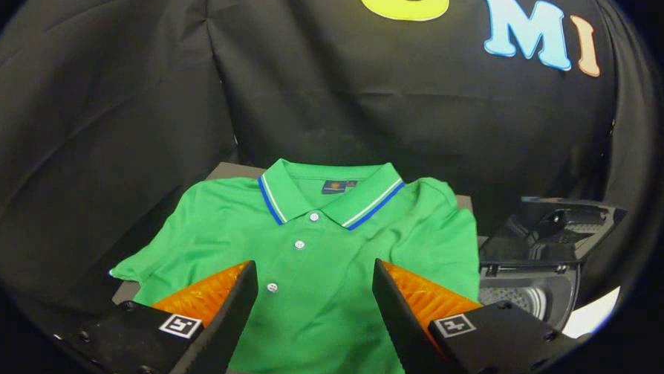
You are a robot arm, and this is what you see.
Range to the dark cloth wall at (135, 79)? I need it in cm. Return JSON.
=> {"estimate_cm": 41}
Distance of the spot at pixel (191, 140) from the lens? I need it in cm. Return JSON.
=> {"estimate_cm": 67}
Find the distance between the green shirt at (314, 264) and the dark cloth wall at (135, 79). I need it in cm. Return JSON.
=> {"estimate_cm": 69}
